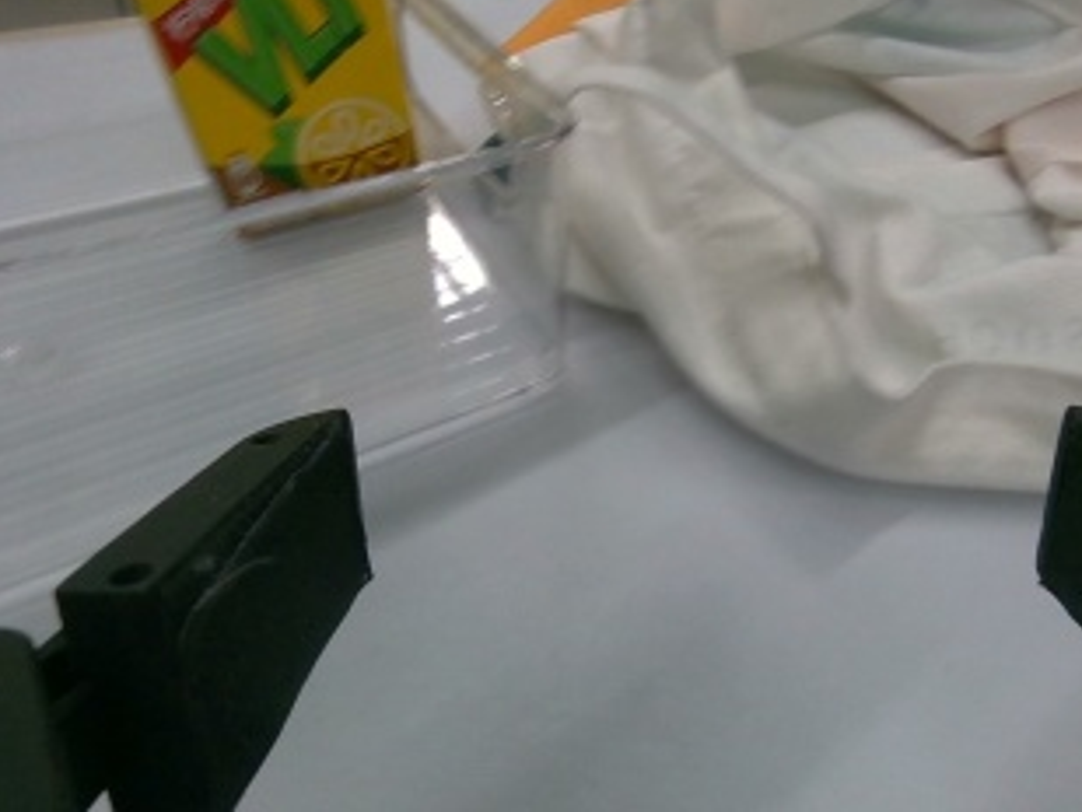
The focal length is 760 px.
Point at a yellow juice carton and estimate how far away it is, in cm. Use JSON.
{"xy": [274, 40], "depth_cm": 21.5}
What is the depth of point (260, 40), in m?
0.21
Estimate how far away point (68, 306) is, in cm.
22.3
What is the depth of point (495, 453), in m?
0.20
